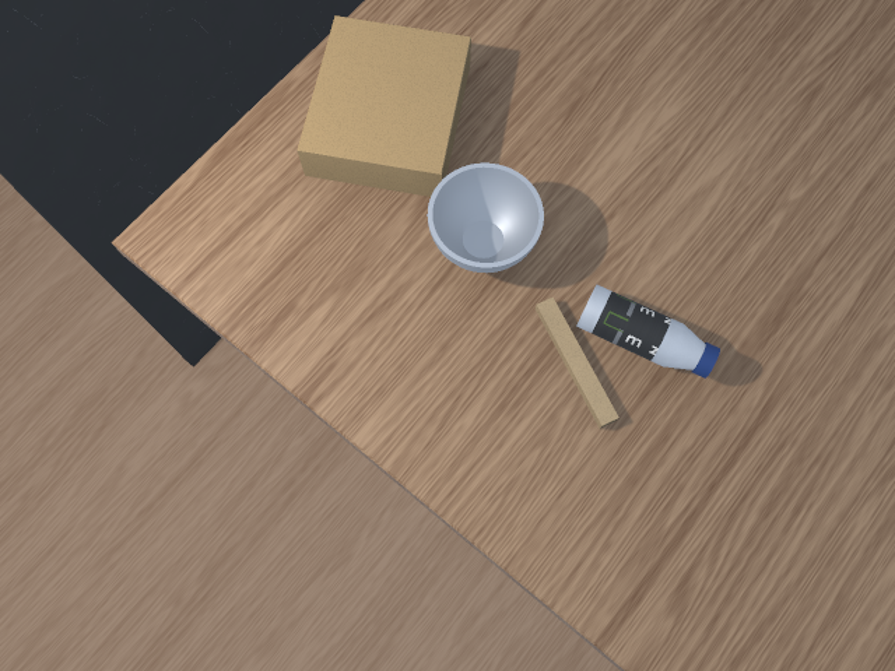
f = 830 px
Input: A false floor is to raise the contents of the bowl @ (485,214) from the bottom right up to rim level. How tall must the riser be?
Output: 2.1 in.
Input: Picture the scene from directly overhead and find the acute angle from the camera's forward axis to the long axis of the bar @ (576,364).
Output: 26 degrees.
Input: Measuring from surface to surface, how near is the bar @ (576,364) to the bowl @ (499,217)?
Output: 1.7 in.
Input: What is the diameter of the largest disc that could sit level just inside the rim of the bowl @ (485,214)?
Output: 3.8 in.
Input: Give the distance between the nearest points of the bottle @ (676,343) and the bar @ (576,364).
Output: 0.2 in.
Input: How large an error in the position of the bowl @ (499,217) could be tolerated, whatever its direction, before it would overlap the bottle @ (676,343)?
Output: 2.6 in.
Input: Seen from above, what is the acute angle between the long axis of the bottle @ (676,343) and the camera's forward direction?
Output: 64 degrees.
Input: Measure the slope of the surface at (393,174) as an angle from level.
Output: 89 degrees.
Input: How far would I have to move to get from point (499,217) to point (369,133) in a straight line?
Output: 5.8 in.
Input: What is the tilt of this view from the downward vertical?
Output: 19 degrees.
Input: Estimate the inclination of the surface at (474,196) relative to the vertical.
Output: 34 degrees.
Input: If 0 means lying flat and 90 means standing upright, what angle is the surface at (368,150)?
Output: 0 degrees.
